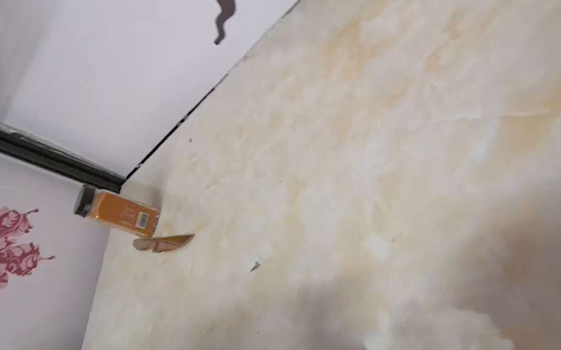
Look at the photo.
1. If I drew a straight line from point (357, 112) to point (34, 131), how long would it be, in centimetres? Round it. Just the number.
74
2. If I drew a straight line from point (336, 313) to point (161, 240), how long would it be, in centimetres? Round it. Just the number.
37
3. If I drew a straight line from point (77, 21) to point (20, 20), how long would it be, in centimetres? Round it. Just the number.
8
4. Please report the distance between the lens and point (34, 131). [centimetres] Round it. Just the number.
84
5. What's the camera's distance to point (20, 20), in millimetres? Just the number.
632
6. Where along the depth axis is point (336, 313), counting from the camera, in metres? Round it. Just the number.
0.27
